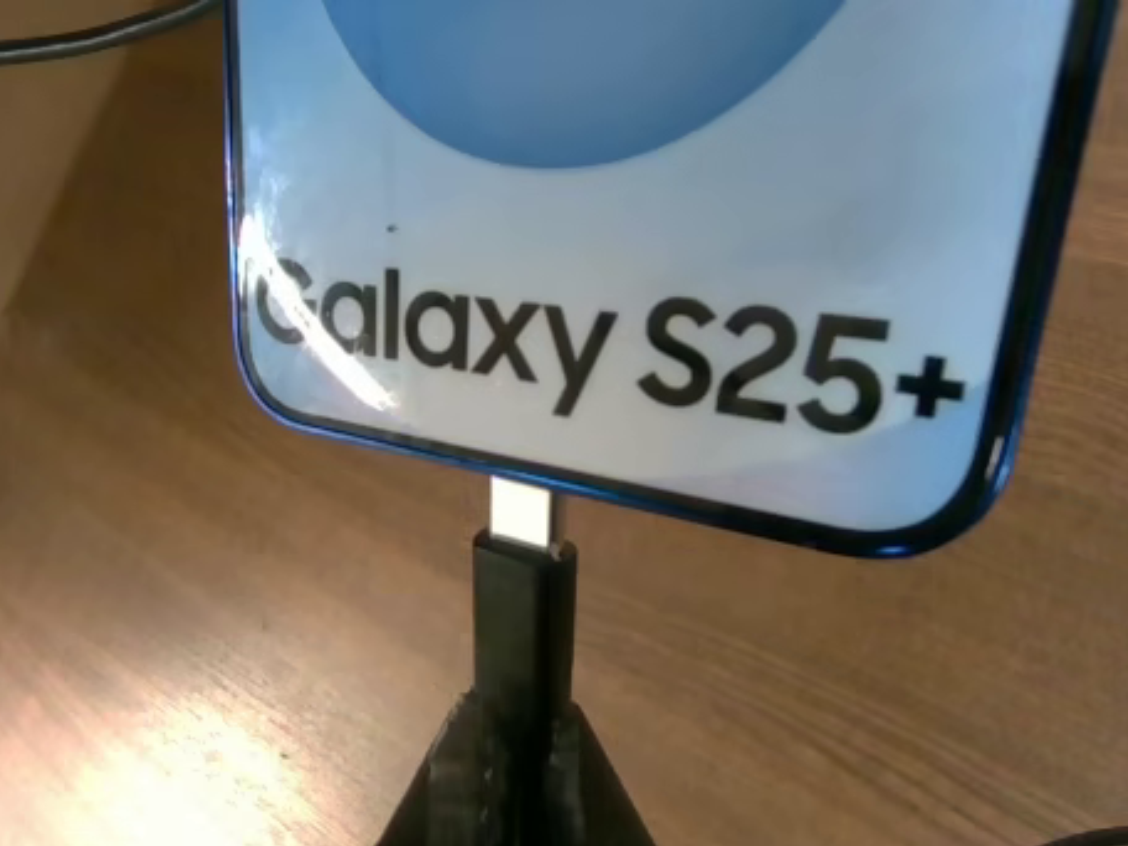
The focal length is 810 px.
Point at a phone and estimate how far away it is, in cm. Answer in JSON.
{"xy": [646, 233], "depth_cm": 5.4}
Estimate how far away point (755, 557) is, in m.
0.410
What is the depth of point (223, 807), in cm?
50.3
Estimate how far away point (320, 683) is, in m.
0.497
